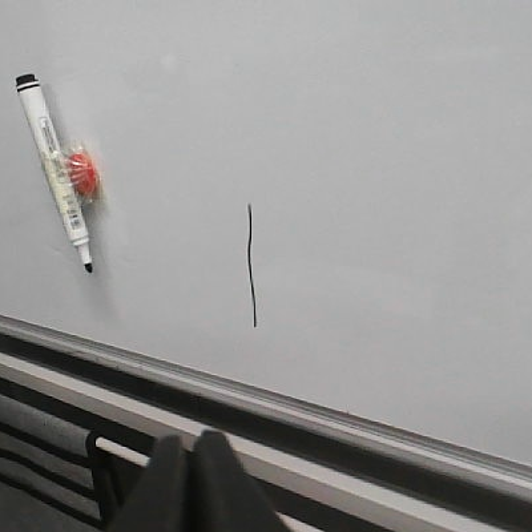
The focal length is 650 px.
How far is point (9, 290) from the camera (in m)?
0.580
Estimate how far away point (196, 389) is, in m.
0.459
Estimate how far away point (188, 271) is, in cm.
42.4
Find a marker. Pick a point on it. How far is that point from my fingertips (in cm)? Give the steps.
Where the fingertips would meet: at (199, 482), depth ≈ 11.7 cm
Marker: at (28, 89), depth ≈ 42.3 cm
Forward = object depth - fingertip depth = 42.3 - 11.7 = 30.6 cm
Right of the fingertips ≈ -10.9 cm
Down from the fingertips ≈ -17.1 cm
Distance = sqrt(forward^2 + right^2 + down^2) = sqrt(30.6^2 + (-10.9)^2 + (-17.1)^2) = 36.7 cm
